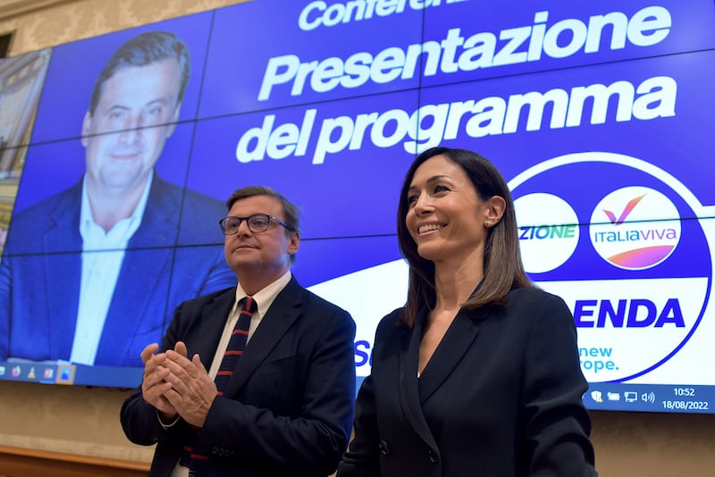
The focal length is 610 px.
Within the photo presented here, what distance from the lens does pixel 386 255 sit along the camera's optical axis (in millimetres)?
2807

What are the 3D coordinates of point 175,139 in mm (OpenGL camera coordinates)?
(-1076, 584, -3586)

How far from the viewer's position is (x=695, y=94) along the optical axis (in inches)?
97.9

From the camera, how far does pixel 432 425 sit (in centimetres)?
113

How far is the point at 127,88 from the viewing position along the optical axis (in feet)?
12.7

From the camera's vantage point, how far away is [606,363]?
231cm

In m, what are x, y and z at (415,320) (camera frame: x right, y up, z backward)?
(0.13, -0.19, -1.37)

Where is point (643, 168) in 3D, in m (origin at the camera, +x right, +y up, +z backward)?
(1.16, 0.28, -2.45)

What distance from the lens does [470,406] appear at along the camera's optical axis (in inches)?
43.1

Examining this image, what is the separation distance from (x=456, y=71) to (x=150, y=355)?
208 cm

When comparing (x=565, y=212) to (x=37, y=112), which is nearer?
(x=565, y=212)

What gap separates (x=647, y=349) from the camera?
7.43 ft

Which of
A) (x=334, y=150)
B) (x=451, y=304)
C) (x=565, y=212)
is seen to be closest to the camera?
(x=451, y=304)

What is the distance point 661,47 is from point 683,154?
1.76 ft

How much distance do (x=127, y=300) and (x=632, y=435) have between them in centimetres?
259

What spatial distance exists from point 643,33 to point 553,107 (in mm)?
505

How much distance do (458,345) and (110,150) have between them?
3166 millimetres

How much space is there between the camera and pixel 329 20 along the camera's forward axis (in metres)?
3.47

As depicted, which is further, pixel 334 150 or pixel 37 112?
pixel 37 112

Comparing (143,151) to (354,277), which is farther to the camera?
(143,151)

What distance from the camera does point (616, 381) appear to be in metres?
2.29

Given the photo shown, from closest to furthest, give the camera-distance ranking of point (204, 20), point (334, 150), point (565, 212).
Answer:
1. point (565, 212)
2. point (334, 150)
3. point (204, 20)

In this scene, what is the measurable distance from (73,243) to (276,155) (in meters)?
1.41
